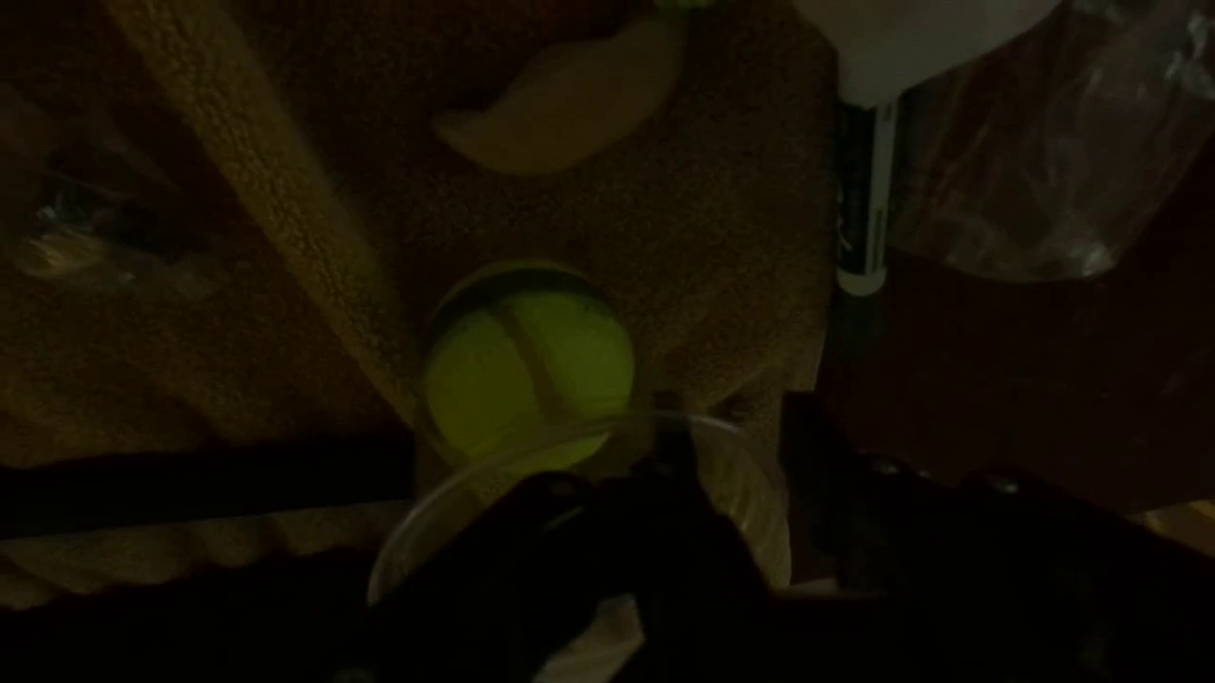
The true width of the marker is 0.015 m.
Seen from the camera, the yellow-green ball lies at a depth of 0.192 m.
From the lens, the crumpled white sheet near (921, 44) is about 0.162 m away.
